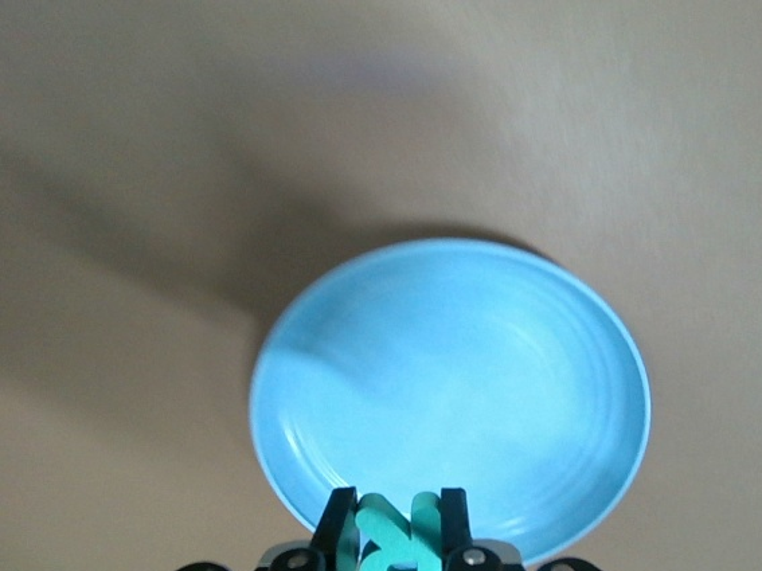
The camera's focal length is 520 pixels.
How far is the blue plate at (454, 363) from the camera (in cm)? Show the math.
Real span ≈ 18.8 cm
Edge pixels: (256, 363), (648, 423)
Apparent span = √((648 - 256)² + (423 - 363)²) = 397 px
Distance = focal length · real span / apparent span = 520 · 18.8 / 397 = 24.6 cm
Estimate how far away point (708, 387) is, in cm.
27.0
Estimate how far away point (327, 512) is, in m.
0.142
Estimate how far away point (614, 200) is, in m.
0.233
